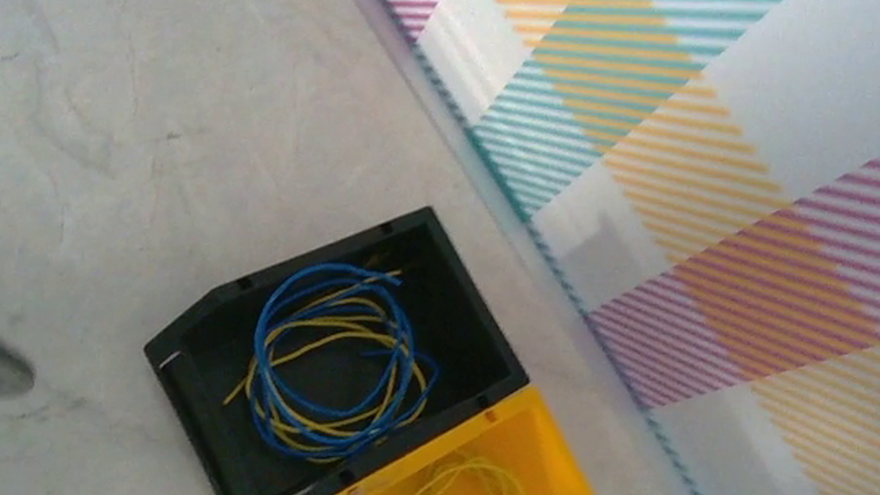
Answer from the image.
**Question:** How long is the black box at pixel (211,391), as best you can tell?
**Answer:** 181 millimetres

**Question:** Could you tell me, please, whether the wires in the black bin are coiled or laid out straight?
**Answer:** They are loosely coiled.

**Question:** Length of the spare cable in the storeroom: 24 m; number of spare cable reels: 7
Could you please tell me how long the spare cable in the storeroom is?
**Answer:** The spare cable in the storeroom is 24 m long.

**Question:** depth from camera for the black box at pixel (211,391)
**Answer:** 384 millimetres

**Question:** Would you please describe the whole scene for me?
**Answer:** A black open bin with loops of blue and yellow wire sits on a pale, slightly marked surface. A yellow bin with thin yellow strands inside is partly visible at the bottom edge. On the right is a white surface patterned with teal, yellow and purple diagonal stripes.

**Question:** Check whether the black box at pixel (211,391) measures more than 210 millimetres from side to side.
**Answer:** nope

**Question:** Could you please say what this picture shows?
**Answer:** It shows a black bin holding coiled blue and yellow wires, next to a yellow bin and a surface with a colourful striped pattern.

